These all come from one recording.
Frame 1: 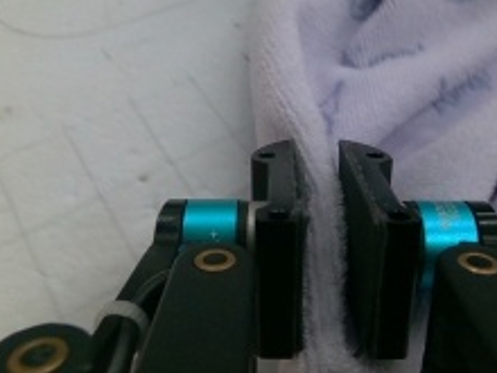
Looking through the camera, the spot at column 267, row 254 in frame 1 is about 78 millimetres away.
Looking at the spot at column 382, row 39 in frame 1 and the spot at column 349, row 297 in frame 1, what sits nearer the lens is the spot at column 349, row 297 in frame 1.
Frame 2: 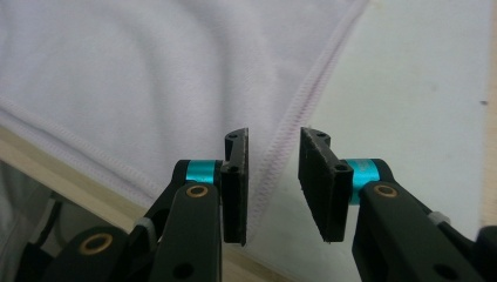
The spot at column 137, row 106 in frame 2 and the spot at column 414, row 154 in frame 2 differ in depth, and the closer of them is the spot at column 414, row 154 in frame 2.
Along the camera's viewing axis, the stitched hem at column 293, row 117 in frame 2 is 142 millimetres out.
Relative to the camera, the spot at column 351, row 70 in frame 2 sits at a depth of 157 millimetres.
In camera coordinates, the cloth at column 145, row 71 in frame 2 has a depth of 175 millimetres.
